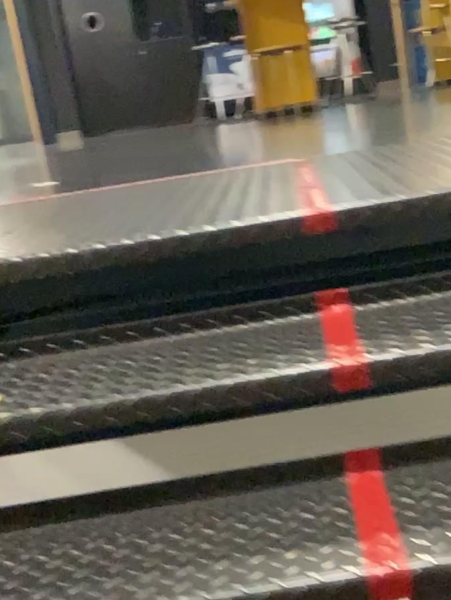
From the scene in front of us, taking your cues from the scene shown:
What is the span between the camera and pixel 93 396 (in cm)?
151

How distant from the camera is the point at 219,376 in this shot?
1499 millimetres

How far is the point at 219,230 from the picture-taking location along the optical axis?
173 centimetres

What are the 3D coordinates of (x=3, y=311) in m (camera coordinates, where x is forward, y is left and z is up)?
(1.91, 0.39, -0.02)

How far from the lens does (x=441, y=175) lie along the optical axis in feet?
6.47

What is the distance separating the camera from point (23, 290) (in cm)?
183

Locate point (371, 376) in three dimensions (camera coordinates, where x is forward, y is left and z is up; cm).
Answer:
(147, -20, -11)

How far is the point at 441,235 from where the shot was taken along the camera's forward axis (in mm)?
1821

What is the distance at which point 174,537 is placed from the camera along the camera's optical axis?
139 centimetres

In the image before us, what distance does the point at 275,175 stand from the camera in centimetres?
244

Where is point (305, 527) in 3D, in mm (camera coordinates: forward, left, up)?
(1341, -100, -287)

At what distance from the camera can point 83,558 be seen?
4.54 ft
